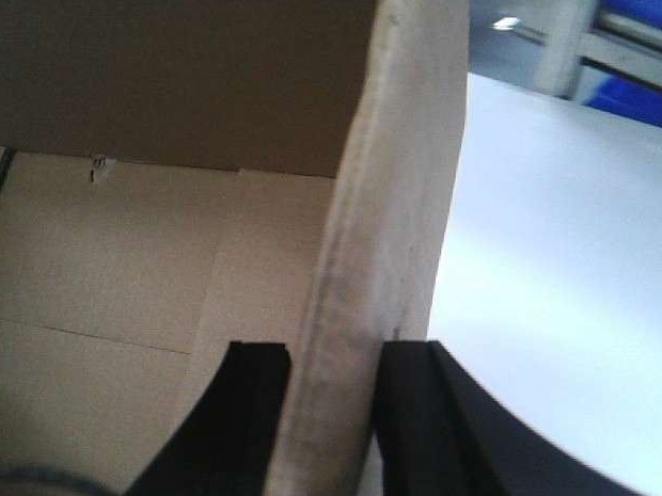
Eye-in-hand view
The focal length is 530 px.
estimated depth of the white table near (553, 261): 58 cm
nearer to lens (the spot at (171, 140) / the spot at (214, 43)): The spot at (214, 43)
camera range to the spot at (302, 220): 35 cm
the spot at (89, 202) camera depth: 39 cm
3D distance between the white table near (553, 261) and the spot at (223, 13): 49 cm
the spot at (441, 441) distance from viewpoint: 8 cm
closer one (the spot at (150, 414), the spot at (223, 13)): The spot at (223, 13)
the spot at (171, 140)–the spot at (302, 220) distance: 10 cm
